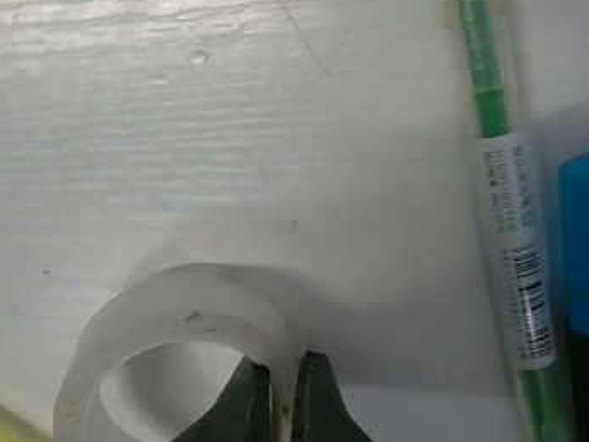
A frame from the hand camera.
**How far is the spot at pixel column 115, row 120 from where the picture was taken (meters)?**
0.139 meters

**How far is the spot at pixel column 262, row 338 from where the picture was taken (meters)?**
0.134 meters

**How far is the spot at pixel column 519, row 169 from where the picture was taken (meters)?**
0.122 meters

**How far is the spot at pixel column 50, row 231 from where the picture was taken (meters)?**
0.148 meters

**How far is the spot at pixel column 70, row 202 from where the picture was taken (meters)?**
0.146 meters

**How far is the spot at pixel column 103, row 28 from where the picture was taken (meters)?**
0.133 meters

